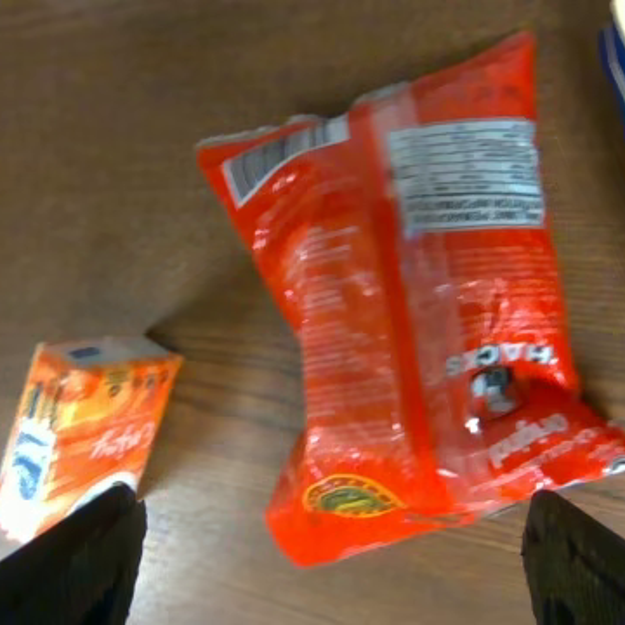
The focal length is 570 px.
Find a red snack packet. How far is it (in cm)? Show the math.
Pixel: (382, 198)
Edge pixels: (352, 108), (467, 521)
Size in the image = √((467 - 352)² + (521 - 108)²) = 429 px
Physical size ≈ 12.1 cm
Depth = focal length · physical size / size in the image = 570 · 12.1 / 429 = 16.1 cm
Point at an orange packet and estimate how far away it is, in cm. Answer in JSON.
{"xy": [94, 400], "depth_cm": 19.5}
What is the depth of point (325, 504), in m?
0.160
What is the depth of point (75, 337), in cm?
25.9
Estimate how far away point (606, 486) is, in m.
0.171
